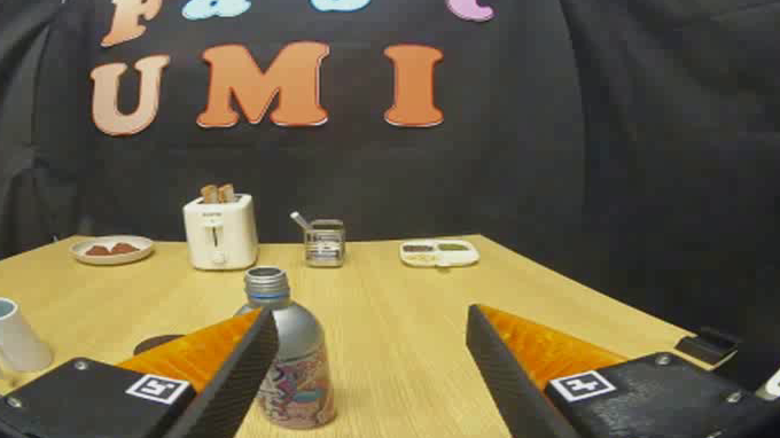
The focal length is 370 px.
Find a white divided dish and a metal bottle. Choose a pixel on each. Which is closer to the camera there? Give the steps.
White divided dish: at (441, 252), depth: about 74.7 cm
Metal bottle: at (293, 358), depth: about 21.1 cm
Compare the depths: 21.1 < 74.7
Closer to the camera: metal bottle
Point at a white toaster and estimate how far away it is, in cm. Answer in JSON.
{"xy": [220, 229], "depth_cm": 68.5}
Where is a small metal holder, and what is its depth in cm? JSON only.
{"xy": [322, 243], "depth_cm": 72.6}
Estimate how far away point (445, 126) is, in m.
1.006
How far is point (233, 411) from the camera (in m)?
0.082
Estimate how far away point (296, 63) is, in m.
0.990
